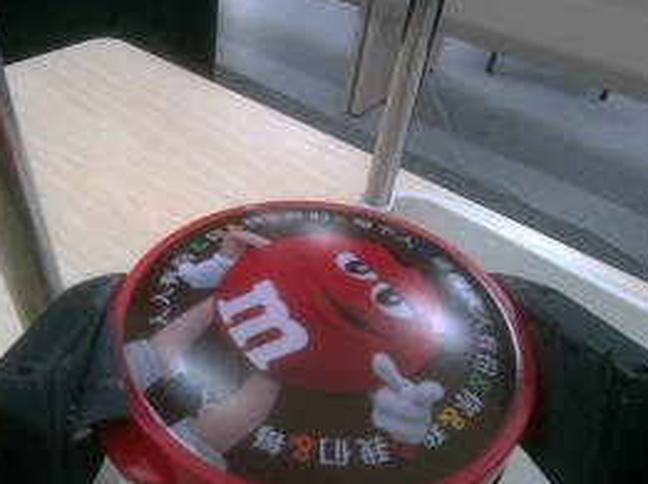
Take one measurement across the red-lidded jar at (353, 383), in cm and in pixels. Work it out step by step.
Real size ≈ 5.7 cm
Endpoints: (127, 383), (532, 383)
Size in the image = 532 − 127 = 405 px
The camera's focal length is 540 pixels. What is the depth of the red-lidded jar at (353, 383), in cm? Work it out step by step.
Depth = focal length × real size ÷ size in the image = 540 × 5.7 ÷ 405 = 7.6 cm
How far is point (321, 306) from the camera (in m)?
0.083
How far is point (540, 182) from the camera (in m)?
1.577
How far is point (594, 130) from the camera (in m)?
1.821
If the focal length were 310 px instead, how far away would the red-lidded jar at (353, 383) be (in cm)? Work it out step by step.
Depth = focal length × real size ÷ size in the image = 310 × 5.7 ÷ 405 = 4.4 cm
